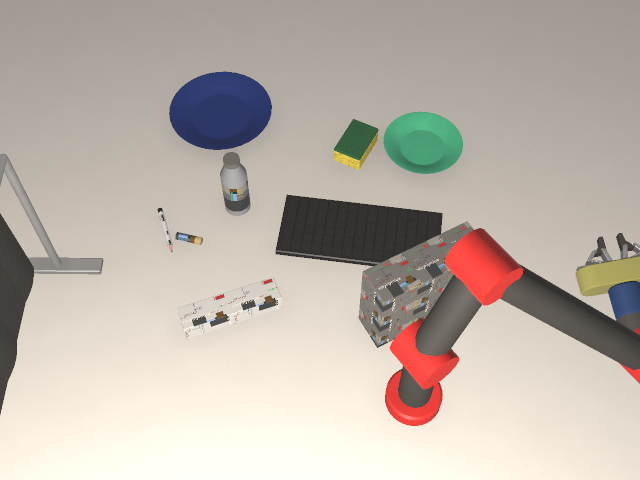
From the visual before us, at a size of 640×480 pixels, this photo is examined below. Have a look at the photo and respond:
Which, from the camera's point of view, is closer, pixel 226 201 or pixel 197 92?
pixel 226 201

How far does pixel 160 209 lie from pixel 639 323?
0.88 meters

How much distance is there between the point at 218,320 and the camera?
1456 mm

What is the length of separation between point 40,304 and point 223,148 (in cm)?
45.9

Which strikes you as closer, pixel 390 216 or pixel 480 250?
pixel 480 250

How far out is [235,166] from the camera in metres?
1.50

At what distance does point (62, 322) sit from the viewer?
4.885 feet

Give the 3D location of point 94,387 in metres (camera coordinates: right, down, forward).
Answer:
(-0.382, 0.250, 1.424)

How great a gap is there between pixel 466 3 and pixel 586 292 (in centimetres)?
82.1

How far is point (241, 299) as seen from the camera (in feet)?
4.82

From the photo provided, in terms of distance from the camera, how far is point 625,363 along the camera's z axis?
131.7 cm

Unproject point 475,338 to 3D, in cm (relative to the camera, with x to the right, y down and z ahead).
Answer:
(27.3, 17.3, 147.4)

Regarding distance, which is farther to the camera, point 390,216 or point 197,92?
point 197,92

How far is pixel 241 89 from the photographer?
1769mm

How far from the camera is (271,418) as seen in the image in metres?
1.40

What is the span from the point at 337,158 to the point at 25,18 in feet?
2.65

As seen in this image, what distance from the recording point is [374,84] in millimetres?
1791
